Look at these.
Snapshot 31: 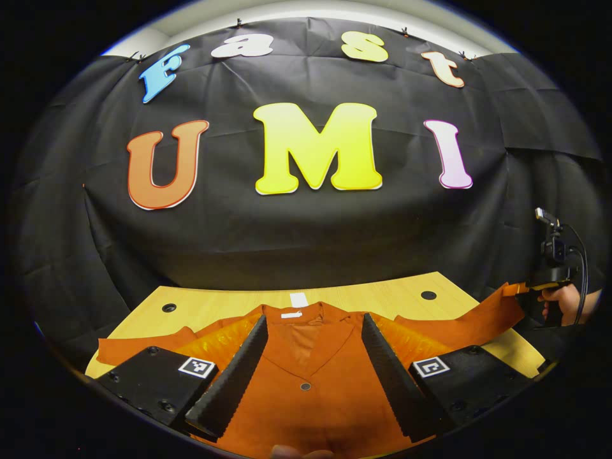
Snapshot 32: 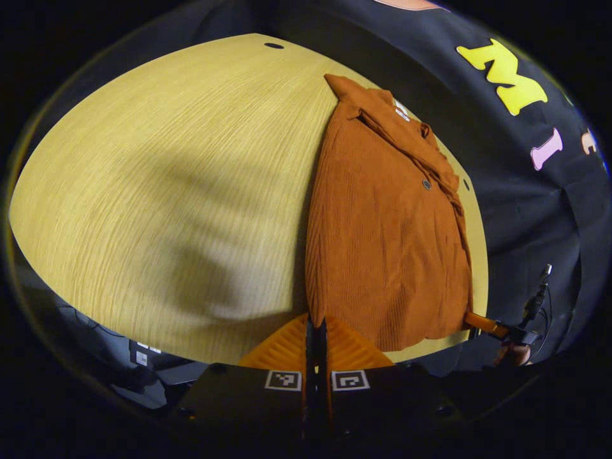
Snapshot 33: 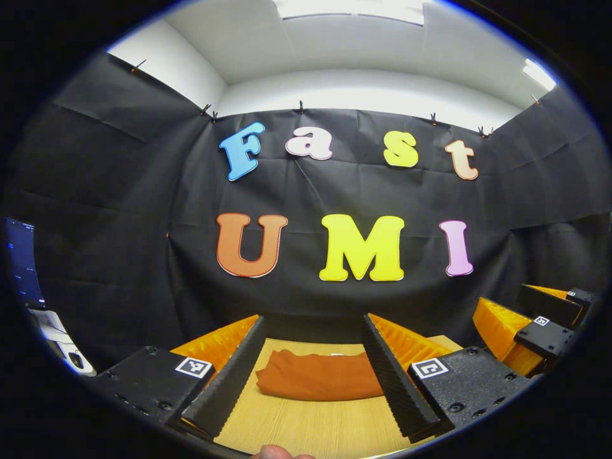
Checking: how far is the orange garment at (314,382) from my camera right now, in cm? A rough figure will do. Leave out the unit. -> 50
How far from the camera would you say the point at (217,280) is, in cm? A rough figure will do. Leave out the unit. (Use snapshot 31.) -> 66
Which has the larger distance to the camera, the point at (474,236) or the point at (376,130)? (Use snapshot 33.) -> point at (376,130)
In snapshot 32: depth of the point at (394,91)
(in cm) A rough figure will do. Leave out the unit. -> 46
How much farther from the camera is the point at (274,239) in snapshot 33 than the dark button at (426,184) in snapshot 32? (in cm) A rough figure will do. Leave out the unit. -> 56
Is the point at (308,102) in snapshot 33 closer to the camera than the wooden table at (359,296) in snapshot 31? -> No
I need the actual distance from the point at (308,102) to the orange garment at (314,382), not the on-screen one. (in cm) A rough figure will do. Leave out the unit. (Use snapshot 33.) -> 156
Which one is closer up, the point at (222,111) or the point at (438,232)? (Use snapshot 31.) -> point at (222,111)
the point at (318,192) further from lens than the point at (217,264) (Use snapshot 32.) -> Yes
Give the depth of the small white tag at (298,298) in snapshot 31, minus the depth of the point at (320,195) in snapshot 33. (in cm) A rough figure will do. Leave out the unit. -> -23
